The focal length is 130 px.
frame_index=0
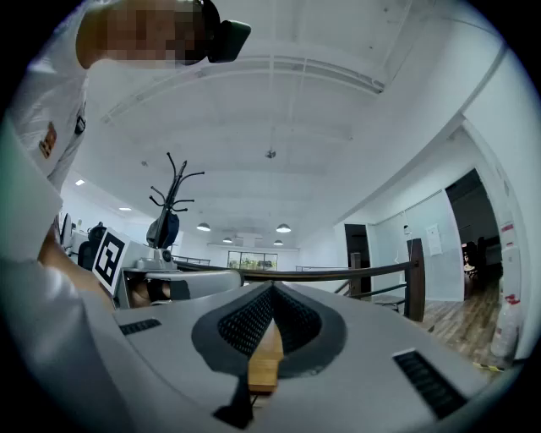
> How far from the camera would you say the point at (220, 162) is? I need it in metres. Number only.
3.76
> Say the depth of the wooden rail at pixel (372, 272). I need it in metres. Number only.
0.98
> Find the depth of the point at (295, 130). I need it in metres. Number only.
2.72
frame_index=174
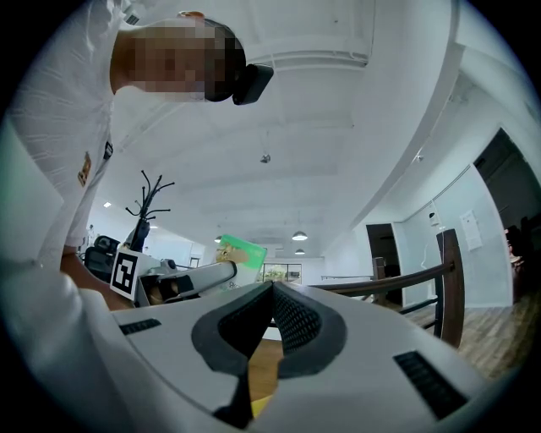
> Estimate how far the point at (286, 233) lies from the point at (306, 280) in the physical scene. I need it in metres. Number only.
3.50
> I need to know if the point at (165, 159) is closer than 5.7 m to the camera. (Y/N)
Y
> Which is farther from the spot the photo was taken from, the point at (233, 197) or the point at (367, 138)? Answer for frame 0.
point at (233, 197)
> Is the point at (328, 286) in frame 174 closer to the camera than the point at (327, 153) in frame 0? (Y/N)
Y
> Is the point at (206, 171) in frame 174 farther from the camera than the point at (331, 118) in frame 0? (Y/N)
Y
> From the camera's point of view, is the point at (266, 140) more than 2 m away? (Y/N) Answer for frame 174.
Y
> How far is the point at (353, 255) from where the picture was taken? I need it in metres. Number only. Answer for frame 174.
3.52
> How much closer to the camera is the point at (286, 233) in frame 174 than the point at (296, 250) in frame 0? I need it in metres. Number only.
1.28
